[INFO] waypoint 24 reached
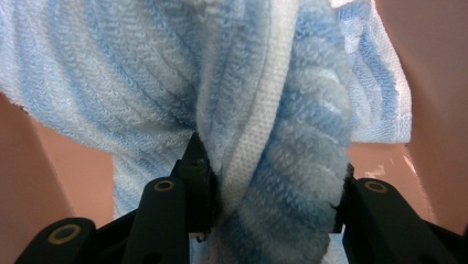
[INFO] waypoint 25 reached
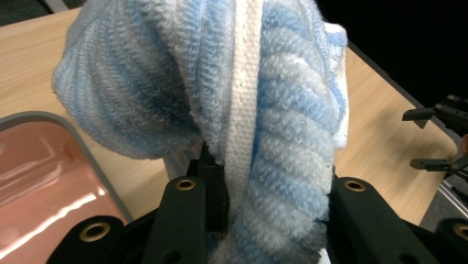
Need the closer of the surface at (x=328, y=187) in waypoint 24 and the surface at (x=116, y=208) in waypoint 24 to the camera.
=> The surface at (x=328, y=187) in waypoint 24.
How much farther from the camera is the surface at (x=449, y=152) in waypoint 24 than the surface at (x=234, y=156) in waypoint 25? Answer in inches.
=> 1.9 inches.
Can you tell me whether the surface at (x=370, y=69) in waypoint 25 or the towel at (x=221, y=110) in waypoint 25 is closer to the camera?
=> The towel at (x=221, y=110) in waypoint 25.
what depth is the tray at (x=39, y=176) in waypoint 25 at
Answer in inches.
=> 10.4 inches.
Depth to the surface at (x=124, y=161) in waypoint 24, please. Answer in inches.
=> 4.0 inches.
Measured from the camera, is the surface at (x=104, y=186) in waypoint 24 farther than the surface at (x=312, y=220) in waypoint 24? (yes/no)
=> Yes.
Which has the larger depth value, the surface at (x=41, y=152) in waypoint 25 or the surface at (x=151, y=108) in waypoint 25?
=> The surface at (x=41, y=152) in waypoint 25.
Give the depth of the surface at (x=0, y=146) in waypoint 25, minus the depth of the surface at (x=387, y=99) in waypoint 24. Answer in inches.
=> 5.2 inches.
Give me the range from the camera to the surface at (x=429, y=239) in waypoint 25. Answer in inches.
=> 2.4 inches.
